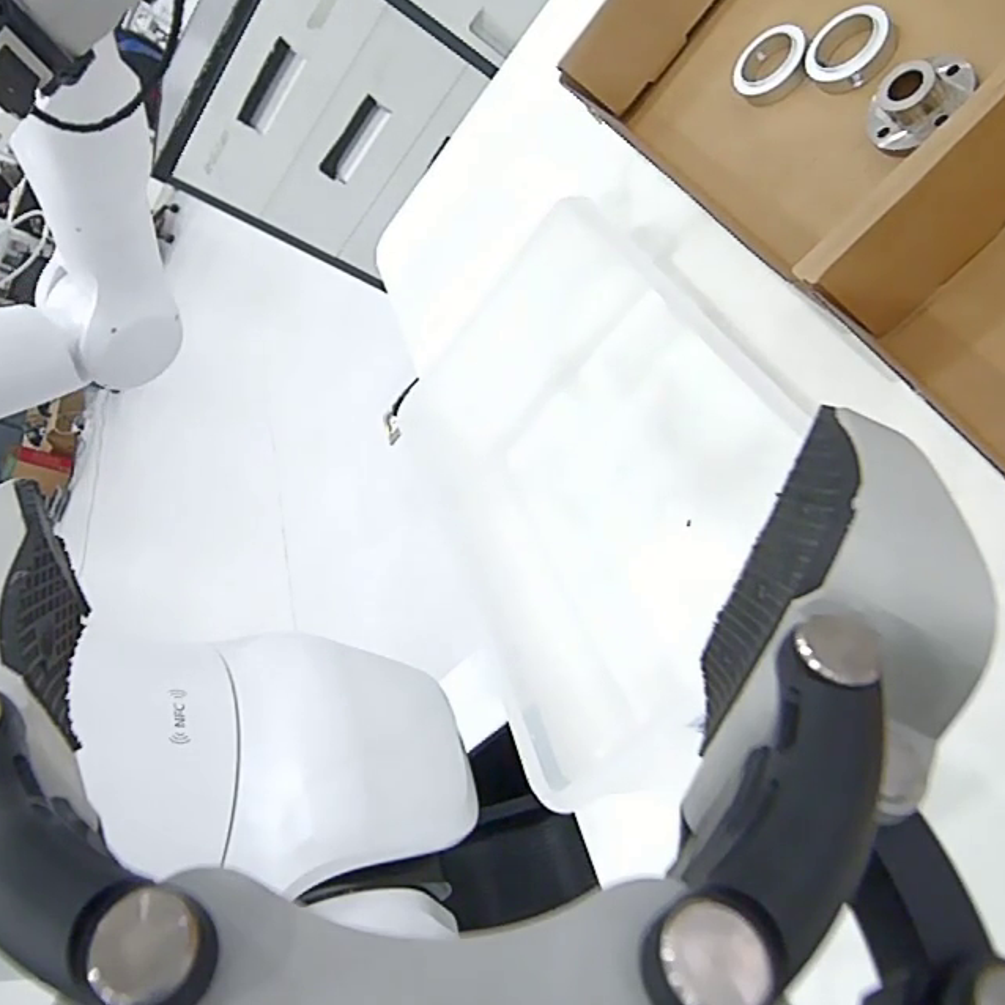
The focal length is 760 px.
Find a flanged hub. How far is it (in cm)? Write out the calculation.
Location: (919, 101)
Opposite edges: (873, 141), (955, 59)
Apparent span = sqrt((955 - 873)^2 + (141 - 59)^2) = 116 px
Physical span: about 5.6 cm
Distance from the camera = focal length * physical span / apparent span = 760 * 5.6 / 116 = 36.7 cm
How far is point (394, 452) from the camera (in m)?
2.149
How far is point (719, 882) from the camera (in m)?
0.061
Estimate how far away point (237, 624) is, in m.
2.650
